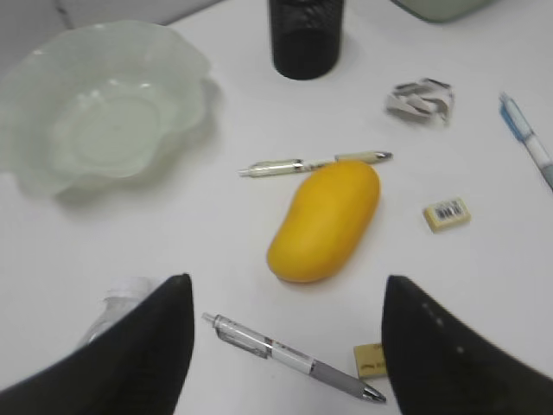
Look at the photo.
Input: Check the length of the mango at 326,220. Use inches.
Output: It comes to about 4 in.
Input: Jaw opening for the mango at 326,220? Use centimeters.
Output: Just about 6 cm.
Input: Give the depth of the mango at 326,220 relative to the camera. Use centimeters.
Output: Roughly 32 cm.
